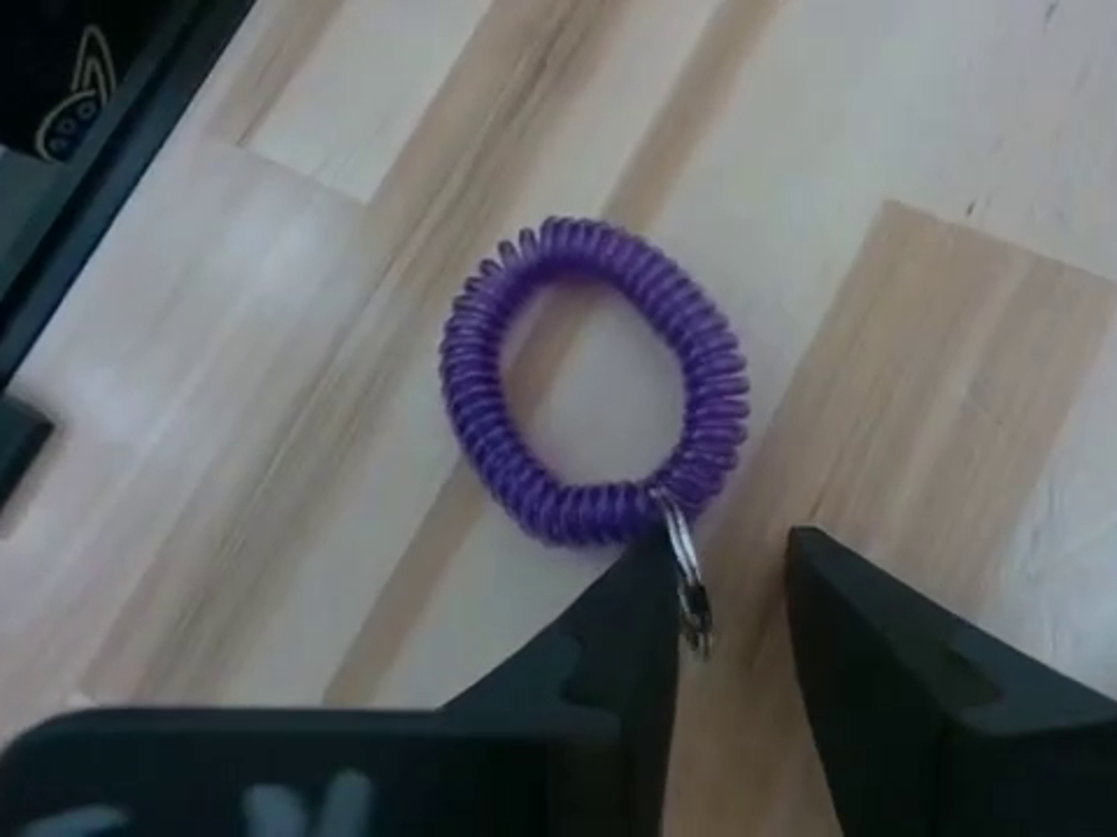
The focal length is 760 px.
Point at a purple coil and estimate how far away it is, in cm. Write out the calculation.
Position in the image: (573, 514)
Edges: (487, 482), (698, 288)
Size in pixels = √((698 − 487)² + (482 − 288)²) = 287 px
Real size ≈ 4.3 cm
Depth = focal length × real size / size in pixels = 760 × 4.3 / 287 = 11.4 cm
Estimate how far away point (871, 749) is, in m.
0.074
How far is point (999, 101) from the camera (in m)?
0.121
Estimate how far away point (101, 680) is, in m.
0.128
